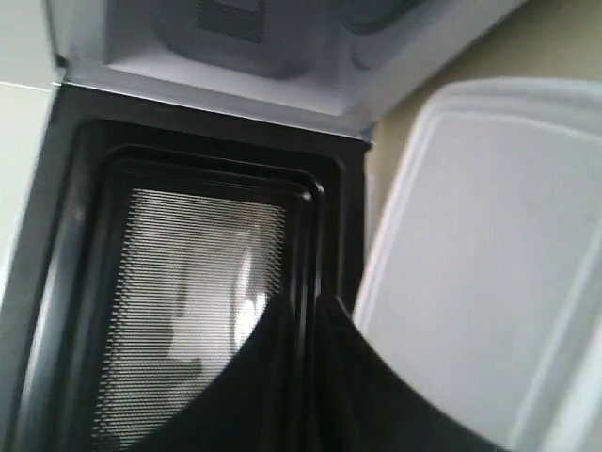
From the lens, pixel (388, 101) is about 35.2 centimetres away.
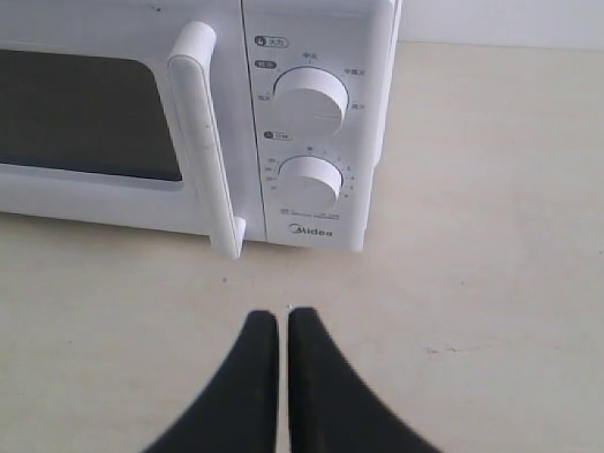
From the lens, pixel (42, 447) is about 41.1 centimetres away.
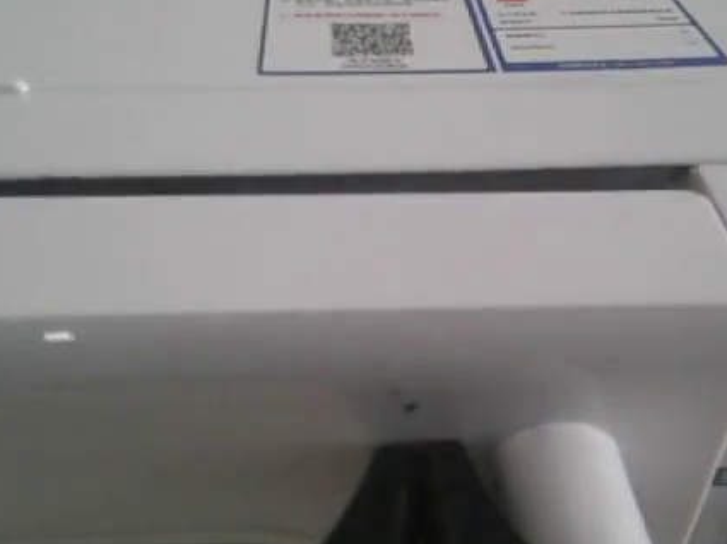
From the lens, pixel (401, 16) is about 18.0 centimetres away.
